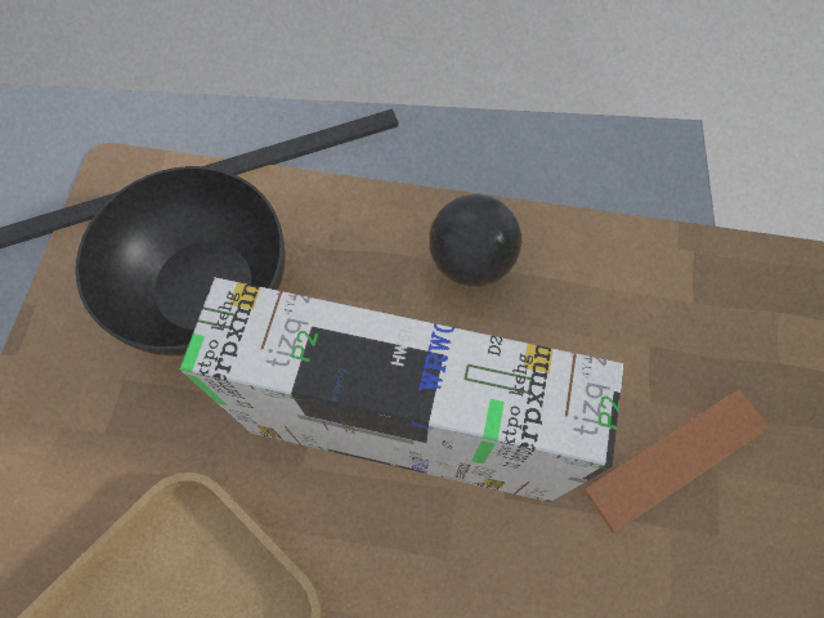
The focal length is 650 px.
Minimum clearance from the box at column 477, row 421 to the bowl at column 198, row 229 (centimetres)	1 centimeter
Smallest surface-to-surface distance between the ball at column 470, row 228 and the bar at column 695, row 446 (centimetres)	12 centimeters
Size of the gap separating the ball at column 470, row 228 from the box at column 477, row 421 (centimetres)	7 centimeters
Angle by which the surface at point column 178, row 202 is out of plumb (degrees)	31°
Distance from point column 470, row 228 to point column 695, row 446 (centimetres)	17 centimeters
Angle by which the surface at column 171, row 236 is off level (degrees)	39°
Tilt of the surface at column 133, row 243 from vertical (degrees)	39°
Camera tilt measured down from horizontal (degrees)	67°
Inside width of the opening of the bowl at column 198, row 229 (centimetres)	11 centimeters
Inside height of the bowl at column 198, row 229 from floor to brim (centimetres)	4 centimeters
